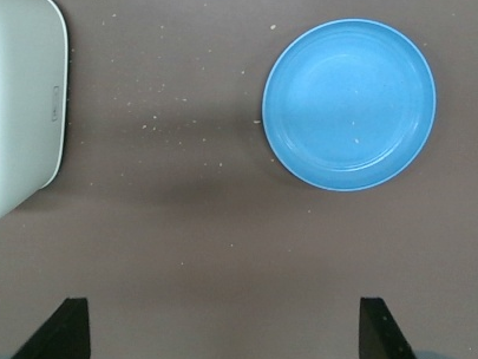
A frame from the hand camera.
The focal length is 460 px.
Give the along-axis distance from the fingertip plane to the blue plate @ (349, 92).
[A] 220 millimetres
[B] 381 millimetres
B
The gripper should point straight at the blue plate @ (349, 92). How far must it move in each in-plane direction?
[A] 120 millimetres to the left and 77 millimetres down
[B] 120 millimetres to the left and 77 millimetres up
[C] 120 millimetres to the right and 77 millimetres up
[D] 120 millimetres to the right and 77 millimetres down
C
